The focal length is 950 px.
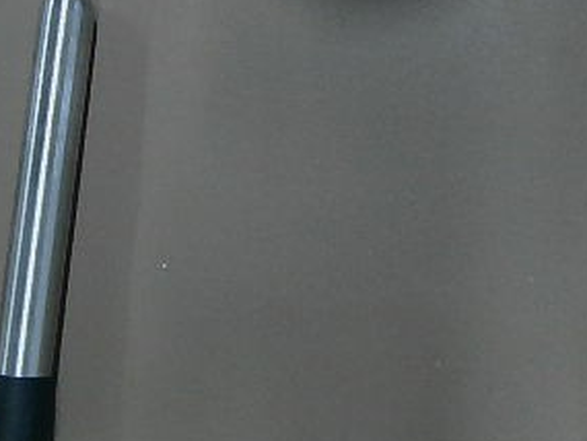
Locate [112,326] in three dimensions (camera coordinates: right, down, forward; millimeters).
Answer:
(-80, 47, 426)

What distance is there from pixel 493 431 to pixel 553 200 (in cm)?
9.9

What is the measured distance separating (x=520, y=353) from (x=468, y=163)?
82mm

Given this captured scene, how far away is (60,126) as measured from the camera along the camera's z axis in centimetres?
41.7

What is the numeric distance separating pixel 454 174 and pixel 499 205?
0.076 feet

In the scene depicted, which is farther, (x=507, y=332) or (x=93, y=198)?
(x=93, y=198)

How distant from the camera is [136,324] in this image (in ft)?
1.391

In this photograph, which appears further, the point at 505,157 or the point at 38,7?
the point at 38,7

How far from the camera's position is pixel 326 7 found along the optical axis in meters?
0.421

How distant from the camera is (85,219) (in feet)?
1.416

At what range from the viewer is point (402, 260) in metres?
0.408

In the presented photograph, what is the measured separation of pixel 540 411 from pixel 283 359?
10.9 cm

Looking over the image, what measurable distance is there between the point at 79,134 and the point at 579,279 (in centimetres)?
22.5

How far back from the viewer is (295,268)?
1.361 feet

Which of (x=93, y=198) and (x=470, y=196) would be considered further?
(x=93, y=198)

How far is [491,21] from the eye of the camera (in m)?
0.409

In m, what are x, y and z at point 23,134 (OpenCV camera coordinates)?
(-0.119, -0.038, 0.421)

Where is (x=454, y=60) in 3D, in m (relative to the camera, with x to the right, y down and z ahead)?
(0.070, -0.070, 0.410)

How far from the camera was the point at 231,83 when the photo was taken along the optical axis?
42.5 cm

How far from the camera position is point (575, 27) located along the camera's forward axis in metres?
0.403

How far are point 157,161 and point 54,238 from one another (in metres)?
0.056
